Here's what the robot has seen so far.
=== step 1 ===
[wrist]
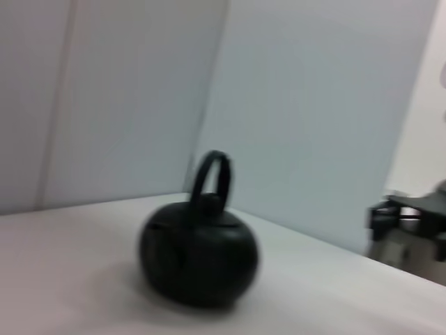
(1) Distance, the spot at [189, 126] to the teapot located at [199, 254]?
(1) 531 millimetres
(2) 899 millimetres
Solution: 1
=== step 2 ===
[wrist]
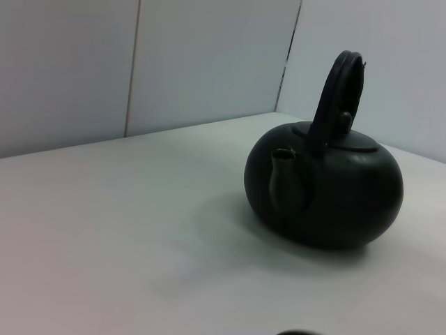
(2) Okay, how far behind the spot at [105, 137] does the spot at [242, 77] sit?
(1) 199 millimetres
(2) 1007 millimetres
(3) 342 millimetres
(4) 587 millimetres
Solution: 1
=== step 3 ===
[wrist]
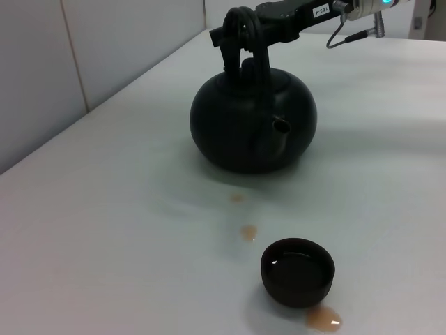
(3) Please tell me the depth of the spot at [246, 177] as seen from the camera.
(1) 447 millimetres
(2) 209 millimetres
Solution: 1
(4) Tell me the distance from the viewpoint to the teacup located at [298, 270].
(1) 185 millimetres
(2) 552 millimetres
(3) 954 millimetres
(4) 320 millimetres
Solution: 4
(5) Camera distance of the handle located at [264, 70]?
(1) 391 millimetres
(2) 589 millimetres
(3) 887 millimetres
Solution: 1
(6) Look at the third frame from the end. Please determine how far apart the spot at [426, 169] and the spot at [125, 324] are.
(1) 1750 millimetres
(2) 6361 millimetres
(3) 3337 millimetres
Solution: 1
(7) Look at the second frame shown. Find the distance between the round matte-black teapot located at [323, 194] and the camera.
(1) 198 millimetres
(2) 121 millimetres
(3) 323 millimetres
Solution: 3
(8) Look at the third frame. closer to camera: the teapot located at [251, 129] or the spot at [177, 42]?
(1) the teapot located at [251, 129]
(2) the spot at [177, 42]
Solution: 1
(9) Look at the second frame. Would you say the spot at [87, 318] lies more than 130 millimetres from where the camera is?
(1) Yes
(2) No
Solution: 1
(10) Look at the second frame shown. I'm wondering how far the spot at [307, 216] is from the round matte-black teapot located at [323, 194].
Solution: 21 millimetres.
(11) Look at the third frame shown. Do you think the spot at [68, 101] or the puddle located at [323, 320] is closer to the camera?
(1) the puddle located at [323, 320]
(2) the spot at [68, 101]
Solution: 1
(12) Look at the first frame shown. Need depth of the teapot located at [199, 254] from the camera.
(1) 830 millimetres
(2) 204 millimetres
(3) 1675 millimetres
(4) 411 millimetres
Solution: 4
